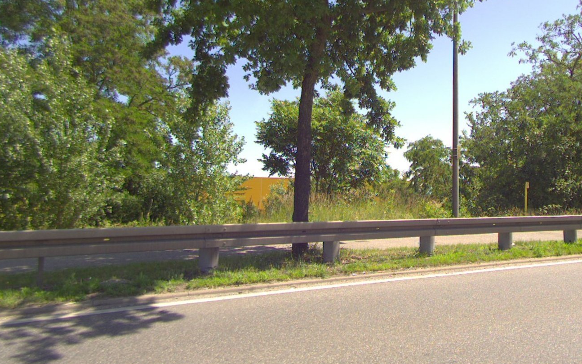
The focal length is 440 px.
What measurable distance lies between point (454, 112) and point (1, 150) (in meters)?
11.9

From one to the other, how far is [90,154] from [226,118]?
399 cm

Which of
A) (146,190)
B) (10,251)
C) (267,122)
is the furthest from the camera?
(267,122)

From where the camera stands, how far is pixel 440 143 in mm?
35249

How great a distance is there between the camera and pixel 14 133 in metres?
11.4

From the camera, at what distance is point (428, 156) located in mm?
32599

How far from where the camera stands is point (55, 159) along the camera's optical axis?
455 inches

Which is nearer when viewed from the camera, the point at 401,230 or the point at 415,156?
the point at 401,230

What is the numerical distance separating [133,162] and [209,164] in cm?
368

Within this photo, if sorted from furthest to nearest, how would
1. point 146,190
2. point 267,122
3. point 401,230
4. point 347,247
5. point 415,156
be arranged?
point 415,156 → point 267,122 → point 146,190 → point 347,247 → point 401,230

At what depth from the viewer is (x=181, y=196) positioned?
46.9 feet

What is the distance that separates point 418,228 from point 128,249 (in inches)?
179

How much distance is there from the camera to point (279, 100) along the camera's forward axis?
691 inches

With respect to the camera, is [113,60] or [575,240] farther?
[113,60]

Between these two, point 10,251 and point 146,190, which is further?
point 146,190

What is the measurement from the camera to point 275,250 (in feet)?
26.7

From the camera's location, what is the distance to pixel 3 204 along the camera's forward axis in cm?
1170

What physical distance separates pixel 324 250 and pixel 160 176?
10.2 metres

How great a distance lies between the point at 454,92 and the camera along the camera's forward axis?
42.6ft

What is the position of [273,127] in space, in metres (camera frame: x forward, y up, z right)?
(18.81, 2.19, -0.70)

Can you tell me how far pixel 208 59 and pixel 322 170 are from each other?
36.8 ft

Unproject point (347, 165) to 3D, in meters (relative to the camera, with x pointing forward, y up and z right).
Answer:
(16.51, 0.59, 2.15)

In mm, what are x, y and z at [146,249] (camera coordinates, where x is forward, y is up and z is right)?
(5959, -825, -1830)
